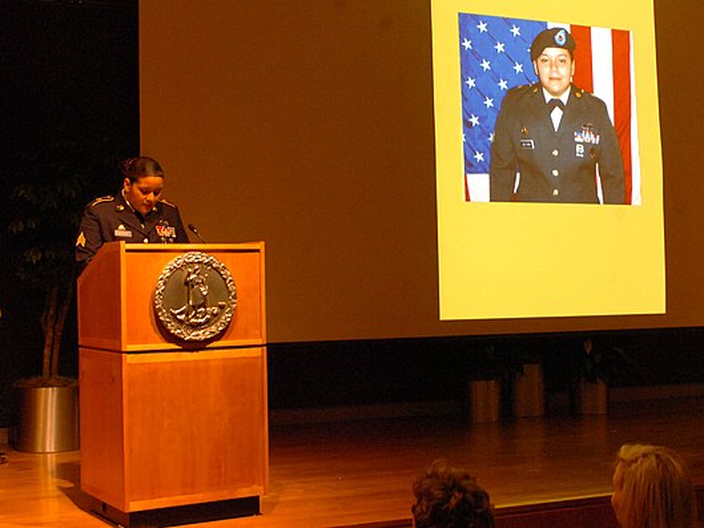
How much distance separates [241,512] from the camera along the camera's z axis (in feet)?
11.9

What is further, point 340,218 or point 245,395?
point 340,218

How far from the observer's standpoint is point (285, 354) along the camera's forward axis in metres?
6.27

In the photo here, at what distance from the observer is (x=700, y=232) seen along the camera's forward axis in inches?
247

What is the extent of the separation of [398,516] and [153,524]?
2.81ft

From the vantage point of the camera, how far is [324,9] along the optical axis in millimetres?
5416

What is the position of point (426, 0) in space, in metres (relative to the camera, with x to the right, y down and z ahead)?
(0.42, -1.48, 5.63)

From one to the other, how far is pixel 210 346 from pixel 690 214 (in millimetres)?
3780

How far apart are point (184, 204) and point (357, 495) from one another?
1889 millimetres

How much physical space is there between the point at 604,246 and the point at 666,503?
4029 mm

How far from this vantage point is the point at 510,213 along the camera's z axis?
18.5 feet

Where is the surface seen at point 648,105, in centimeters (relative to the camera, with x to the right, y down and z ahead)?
(177, -95, 603)

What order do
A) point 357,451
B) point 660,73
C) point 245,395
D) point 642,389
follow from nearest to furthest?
1. point 245,395
2. point 357,451
3. point 660,73
4. point 642,389

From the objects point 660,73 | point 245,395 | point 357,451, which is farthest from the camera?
point 660,73

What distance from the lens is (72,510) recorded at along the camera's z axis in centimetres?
380

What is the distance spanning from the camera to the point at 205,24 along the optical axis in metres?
5.16

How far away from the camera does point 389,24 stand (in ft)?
18.2

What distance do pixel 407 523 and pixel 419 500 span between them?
1870 mm

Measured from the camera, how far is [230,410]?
359 centimetres

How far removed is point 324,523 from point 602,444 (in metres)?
2.32

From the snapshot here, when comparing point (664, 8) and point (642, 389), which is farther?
point (642, 389)

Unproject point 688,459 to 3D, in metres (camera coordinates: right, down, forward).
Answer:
(1.60, 0.93, 4.80)
